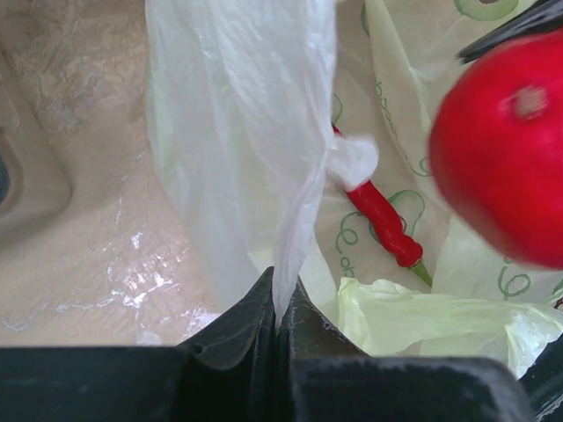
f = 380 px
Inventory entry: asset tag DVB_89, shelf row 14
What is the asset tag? DVB_89
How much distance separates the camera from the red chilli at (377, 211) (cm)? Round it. 31 centimeters or so.
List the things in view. Chilli, round red object, whitish sheet or bag, patterned cloth, dark gripper, grey object
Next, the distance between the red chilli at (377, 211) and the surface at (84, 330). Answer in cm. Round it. Estimated: 25 centimeters.
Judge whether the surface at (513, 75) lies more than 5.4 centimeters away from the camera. yes
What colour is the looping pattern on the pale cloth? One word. Green
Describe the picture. A dark gripper holds up a thin whitish sheet or bag above a pale patterned cloth, with a red chilli and a blurry round red object nearby.
